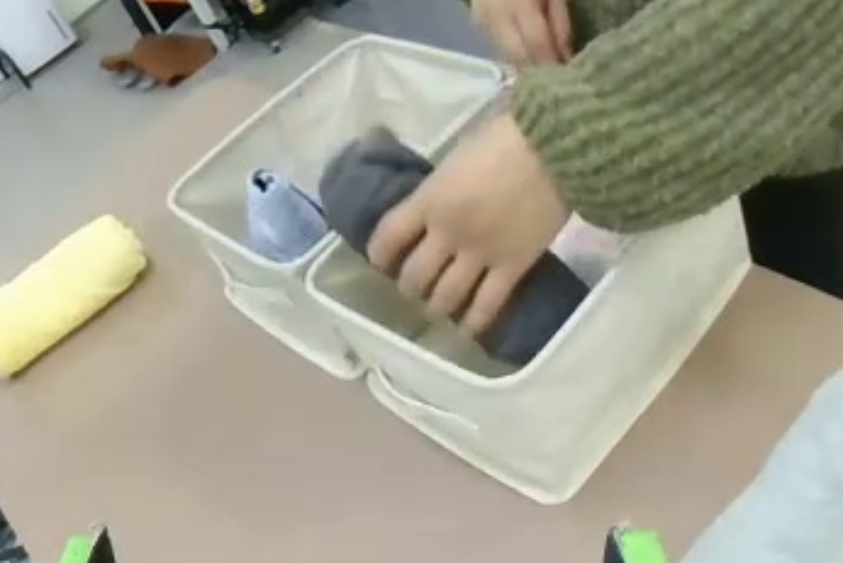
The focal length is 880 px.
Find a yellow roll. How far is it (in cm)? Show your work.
Position in the image: (52, 298)
Endpoints: (30, 267), (77, 329)
Span in the image = √((77 − 30)² + (329 − 267)²) = 78 px
Actual span ≈ 8.8 cm
Distance from the camera = focal length × actual span / span in the image = 880 × 8.8 / 78 = 99.3 cm
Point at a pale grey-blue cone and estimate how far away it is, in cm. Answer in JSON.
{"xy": [827, 469], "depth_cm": 42.7}
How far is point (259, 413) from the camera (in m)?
0.786
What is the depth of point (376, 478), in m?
0.689
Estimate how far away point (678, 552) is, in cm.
55.0
